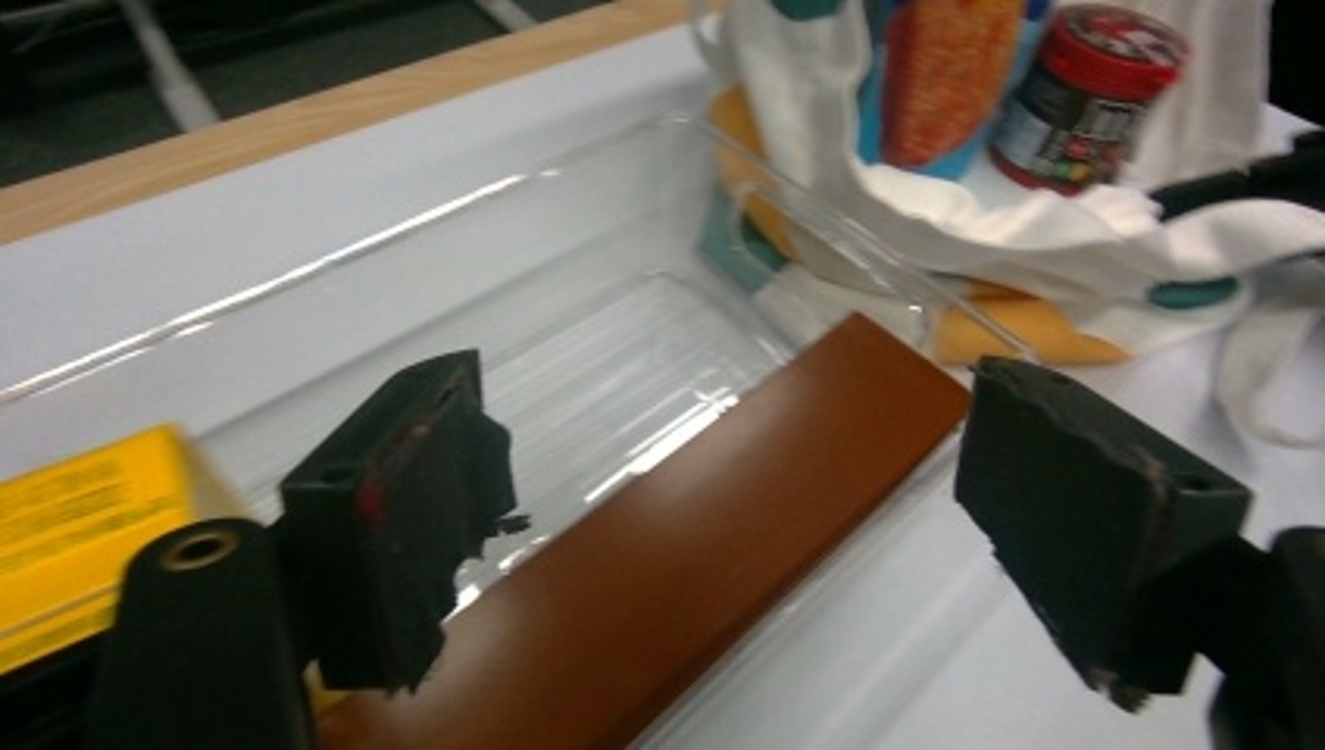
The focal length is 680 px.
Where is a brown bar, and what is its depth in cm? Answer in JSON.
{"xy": [689, 548], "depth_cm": 16.4}
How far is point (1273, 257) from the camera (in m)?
0.22
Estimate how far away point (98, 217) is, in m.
0.31
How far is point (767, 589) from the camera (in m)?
0.16
